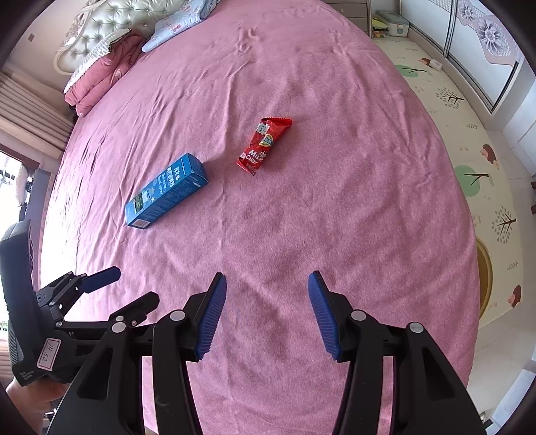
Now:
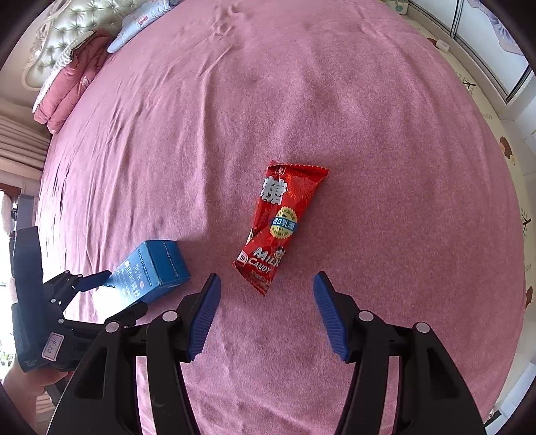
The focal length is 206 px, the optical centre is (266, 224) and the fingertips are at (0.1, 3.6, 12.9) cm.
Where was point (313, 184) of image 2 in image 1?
[283, 127]
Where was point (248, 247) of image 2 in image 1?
[246, 150]
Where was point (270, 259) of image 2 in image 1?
[257, 156]
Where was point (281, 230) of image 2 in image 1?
[264, 143]
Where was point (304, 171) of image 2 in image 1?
[279, 121]
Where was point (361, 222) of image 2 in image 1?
[308, 143]
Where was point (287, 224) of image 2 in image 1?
[267, 140]
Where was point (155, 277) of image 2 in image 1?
[189, 170]
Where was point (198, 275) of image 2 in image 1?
[214, 179]
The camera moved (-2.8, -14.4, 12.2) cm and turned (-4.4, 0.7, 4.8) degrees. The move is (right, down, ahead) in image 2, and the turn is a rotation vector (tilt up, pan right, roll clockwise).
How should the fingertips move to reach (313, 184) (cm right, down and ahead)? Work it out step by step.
Same point in image 1: (283, 127)
Lens distortion: too large to triangulate
Depth ≈ 15.8 cm
Right of the camera ≈ 3.7 cm
Down from the camera ≈ -3.2 cm
From the fingertips = (right, down, depth) - fingertips = (3.7, -3.2, 15.8) - (0.1, 3.6, 12.9) = (3.6, -6.8, 2.9) cm
Between the fingers? no
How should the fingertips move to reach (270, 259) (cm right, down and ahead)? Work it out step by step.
Same point in image 1: (257, 156)
Lens distortion: small
Without the rotation = (257, 156) rotated by (4.4, -0.7, -4.8) degrees = (248, 139)
Parallax in y = 139 - 259 = -120 px
Pixels from centre = 139 - 224 = -85 px
Depth = (focal length * move down - pixels from centre * move ahead) / parallax = (206 * (-14.4) - (-85) * 12.2) / (-120) = (-2966.4 - (-1037)) / (-120) = -1929.4 / (-120) = 16.1 cm
Right of the camera = (x - centre x) * depth / focal length = (270 - 266) * 16.1 / 206 = 0.3 cm
Down from the camera = (y - centre y) * depth / focal length = (259 - 224) * 16.1 / 206 = 2.7 cm
From the fingertips = (right, down, depth) - fingertips = (0.3, 2.7, 16.1) - (0.1, 3.6, 12.9) = (0.2, -0.9, 3.2) cm
Between the fingers? no
